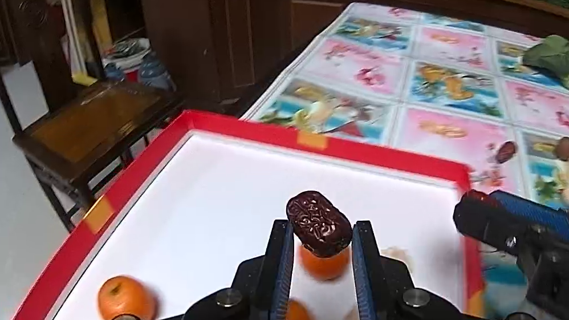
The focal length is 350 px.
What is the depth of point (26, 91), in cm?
200.2
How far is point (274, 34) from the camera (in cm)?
156.4
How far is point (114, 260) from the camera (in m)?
0.21
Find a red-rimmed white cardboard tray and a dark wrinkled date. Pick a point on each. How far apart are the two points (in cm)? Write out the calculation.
Red-rimmed white cardboard tray: pixel (198, 202), depth ≈ 26.0 cm
Dark wrinkled date: pixel (324, 230), depth ≈ 11.9 cm
Offset in the image plane ≈ 9.9 cm
Depth offset = 26.0 - 11.9 = 14.1 cm
Total distance = √(offset in the image plane² + depth offset²) = √(9.9² + 14.1²) = 17.2 cm
